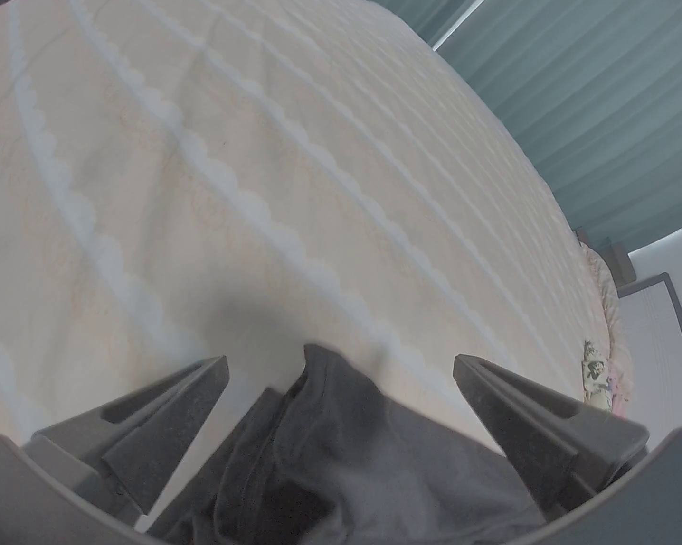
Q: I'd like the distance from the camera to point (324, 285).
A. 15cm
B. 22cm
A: A
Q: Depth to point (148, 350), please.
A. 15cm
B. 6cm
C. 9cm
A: C
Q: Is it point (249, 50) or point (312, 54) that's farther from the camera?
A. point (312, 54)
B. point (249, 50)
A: A
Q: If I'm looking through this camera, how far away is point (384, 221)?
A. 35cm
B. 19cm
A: B
